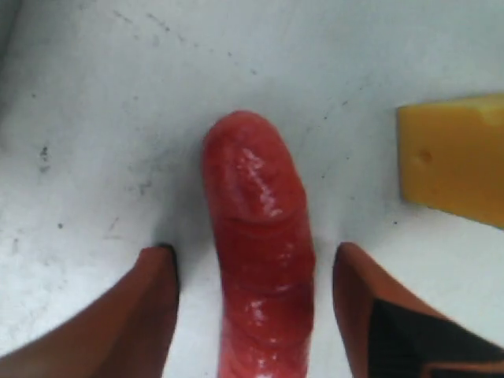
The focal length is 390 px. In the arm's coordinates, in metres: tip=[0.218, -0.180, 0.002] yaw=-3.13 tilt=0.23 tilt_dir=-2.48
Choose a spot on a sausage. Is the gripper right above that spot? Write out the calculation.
Sausage: at (260, 261)
Spot straight below the gripper: (256, 275)
Gap right in the picture ≈ -0.003 m
Gap up in the picture ≈ 0.013 m
Picture right, in the arm's axes = (cos(yaw), sin(yaw)) = (cos(-3.13), sin(-3.13)) = (-1.000, -0.012)
Picture up, in the arm's axes = (-sin(yaw), cos(yaw)) = (0.012, -1.000)
Move = gap right × picture right + gap up × picture up = -0.003 × (-1.000, -0.012) + 0.013 × (0.012, -1.000) = (0.003, -0.013) m
Goal = tip + move = (0.218, -0.180) + (0.003, -0.013) = (0.221, -0.193) m
Length of the move = √(0.003² + (-0.013)²) = 0.013 m
Lined up (within 0.02 m)? 0.013 < 0.02, so yes
